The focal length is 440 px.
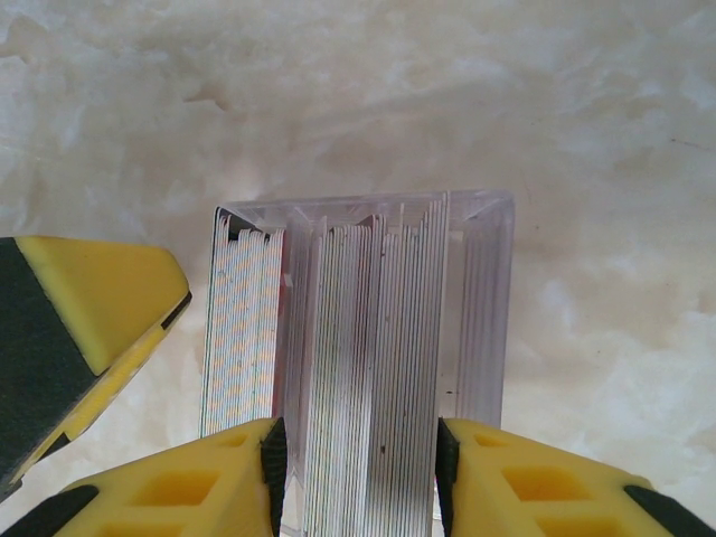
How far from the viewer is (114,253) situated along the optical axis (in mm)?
111

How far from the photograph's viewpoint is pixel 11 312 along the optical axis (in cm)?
9.2

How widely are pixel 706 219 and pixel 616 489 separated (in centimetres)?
12.2

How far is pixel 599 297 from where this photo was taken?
0.500 feet

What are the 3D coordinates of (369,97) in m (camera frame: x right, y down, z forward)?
(0.005, -0.074, 0.185)

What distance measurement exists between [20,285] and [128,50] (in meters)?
0.195

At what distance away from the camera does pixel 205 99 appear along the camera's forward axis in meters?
0.216

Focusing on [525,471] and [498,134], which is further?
[498,134]

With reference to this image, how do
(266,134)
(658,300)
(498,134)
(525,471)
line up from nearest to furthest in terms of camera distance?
(525,471) < (658,300) < (498,134) < (266,134)

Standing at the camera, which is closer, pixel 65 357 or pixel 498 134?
pixel 65 357

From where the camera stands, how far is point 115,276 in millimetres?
109

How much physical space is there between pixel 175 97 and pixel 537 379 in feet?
0.700

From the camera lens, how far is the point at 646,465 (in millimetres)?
146

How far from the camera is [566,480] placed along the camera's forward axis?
0.223ft

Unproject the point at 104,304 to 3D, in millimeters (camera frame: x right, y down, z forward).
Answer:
(-60, 7, 103)

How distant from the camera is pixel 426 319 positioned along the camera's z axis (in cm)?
10.3

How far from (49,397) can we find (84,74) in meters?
0.227

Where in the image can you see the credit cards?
(358,324)
